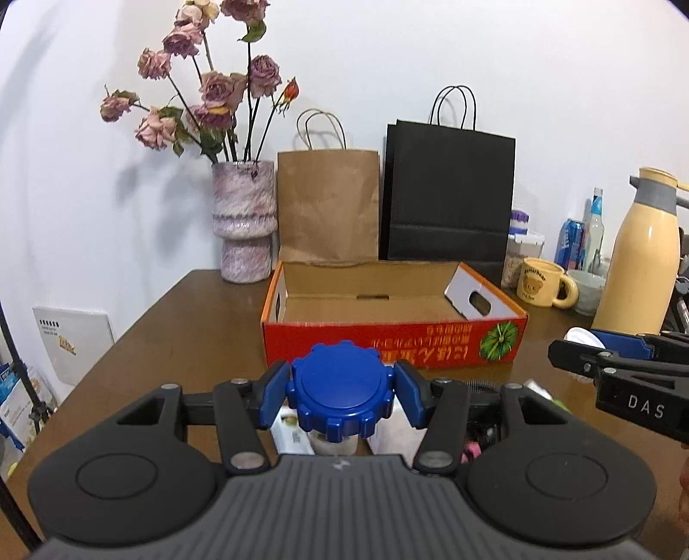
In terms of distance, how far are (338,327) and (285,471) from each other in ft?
0.924

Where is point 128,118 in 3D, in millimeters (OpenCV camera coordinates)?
(-532, -419, 582)

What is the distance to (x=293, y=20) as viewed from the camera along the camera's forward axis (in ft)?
1.712

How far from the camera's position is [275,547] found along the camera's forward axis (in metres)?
0.036

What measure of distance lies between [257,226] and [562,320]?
0.612 metres

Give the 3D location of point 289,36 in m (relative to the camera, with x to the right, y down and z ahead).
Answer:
(-0.118, -0.549, 0.538)

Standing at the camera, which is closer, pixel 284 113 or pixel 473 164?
pixel 473 164

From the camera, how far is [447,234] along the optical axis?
23.56 inches

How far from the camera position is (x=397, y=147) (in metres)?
0.545

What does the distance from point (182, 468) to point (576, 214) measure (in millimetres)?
966

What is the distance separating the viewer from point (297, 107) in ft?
1.986

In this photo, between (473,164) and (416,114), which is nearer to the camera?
(473,164)

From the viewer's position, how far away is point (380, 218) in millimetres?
652

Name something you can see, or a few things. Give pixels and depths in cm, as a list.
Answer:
- black paper bag (448,193): 57.2 cm
- blue ridged jar lid (340,388): 13.3 cm
- red cardboard box (388,345): 35.4 cm
- brown paper bag (327,206): 62.2 cm

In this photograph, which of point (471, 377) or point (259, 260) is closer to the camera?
point (471, 377)

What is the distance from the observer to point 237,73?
1.362ft

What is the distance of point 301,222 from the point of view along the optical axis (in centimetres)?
64.0

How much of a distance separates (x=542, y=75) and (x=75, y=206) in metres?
1.300
